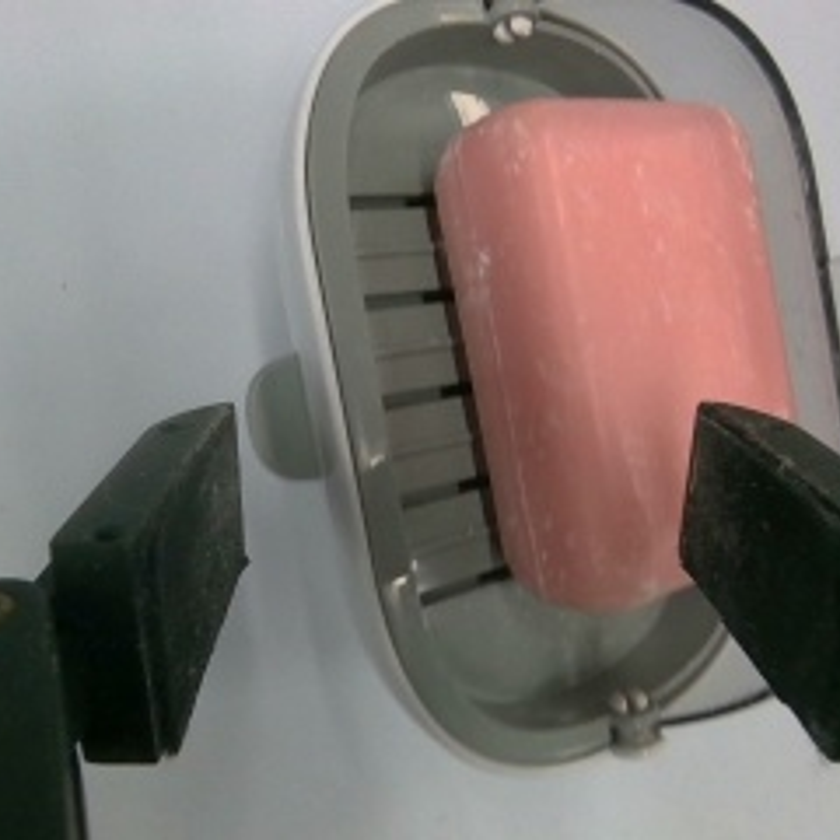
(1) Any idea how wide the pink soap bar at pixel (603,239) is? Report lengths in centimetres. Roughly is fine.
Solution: 6 centimetres
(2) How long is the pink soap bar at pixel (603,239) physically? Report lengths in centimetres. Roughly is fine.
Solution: 9 centimetres
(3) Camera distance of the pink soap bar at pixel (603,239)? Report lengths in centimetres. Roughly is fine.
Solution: 14 centimetres
